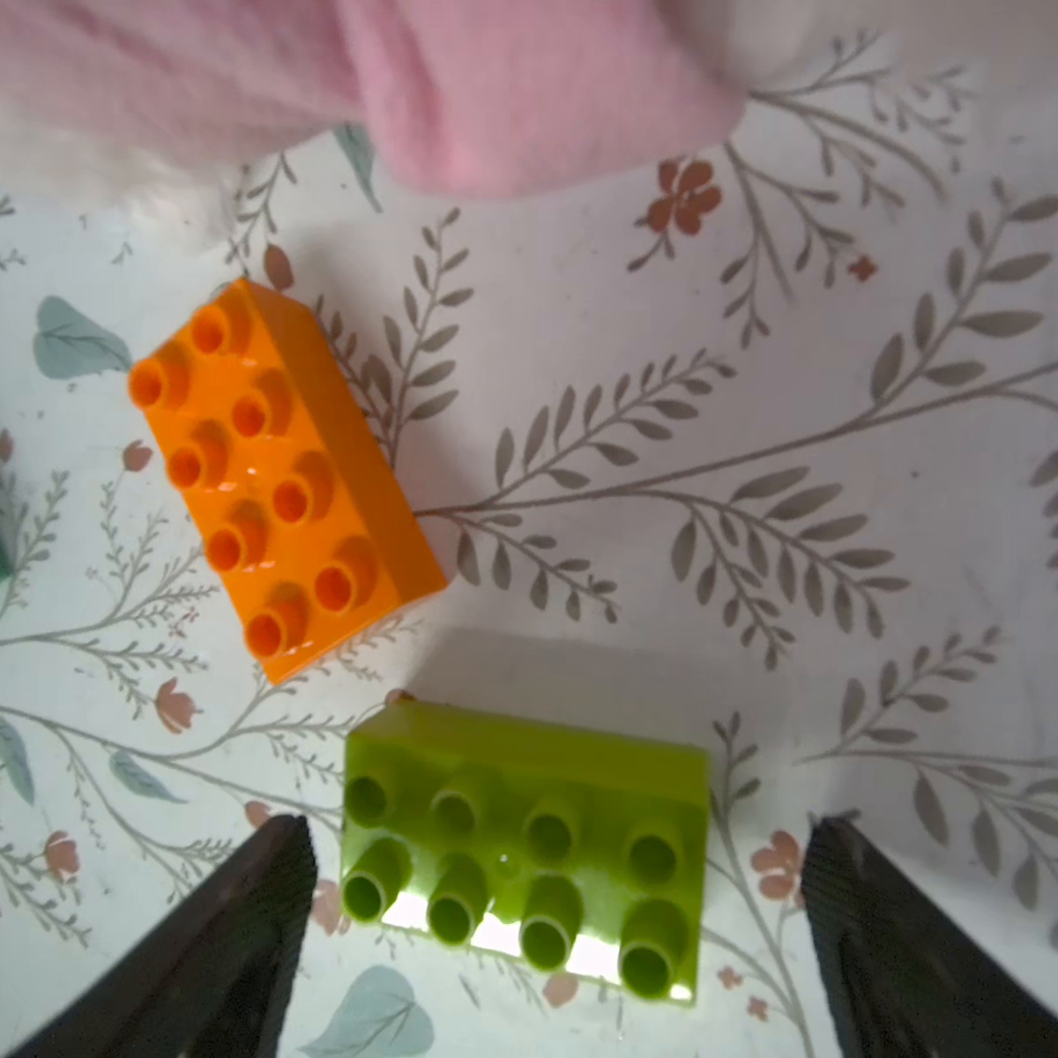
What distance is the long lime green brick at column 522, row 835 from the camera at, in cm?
Roughly 9.8 cm

